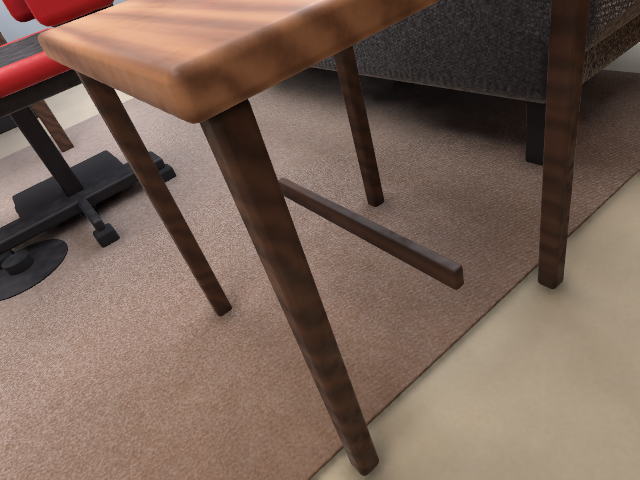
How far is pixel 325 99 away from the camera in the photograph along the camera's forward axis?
6.123 feet

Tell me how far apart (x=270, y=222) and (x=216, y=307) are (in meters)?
0.649

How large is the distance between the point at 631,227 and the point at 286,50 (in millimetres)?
891

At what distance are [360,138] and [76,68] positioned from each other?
0.656 m

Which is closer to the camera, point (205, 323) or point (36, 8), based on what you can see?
point (205, 323)

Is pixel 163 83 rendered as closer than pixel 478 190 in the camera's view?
Yes

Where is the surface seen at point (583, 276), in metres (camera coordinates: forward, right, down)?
(0.852, 0.494, 0.068)

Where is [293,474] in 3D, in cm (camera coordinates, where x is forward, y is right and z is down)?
(69.2, -4.0, 35.7)

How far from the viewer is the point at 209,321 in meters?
1.005

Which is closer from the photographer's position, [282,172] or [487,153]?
[487,153]

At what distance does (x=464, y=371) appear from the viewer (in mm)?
762

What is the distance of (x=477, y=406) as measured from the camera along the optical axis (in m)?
0.710

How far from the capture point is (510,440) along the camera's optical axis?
25.92 inches

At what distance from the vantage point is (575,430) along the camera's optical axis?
646 mm

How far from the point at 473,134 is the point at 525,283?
617 millimetres

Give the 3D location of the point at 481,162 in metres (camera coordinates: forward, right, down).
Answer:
(1.219, 0.433, -0.208)

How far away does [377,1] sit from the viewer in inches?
13.66

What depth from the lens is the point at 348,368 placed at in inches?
32.13

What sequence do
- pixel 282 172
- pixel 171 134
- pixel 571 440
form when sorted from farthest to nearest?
pixel 171 134 > pixel 282 172 > pixel 571 440

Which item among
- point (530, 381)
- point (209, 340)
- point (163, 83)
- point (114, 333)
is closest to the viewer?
point (163, 83)

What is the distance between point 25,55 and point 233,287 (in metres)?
0.808

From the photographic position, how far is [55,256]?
1.402 metres

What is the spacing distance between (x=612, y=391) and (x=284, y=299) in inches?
21.59
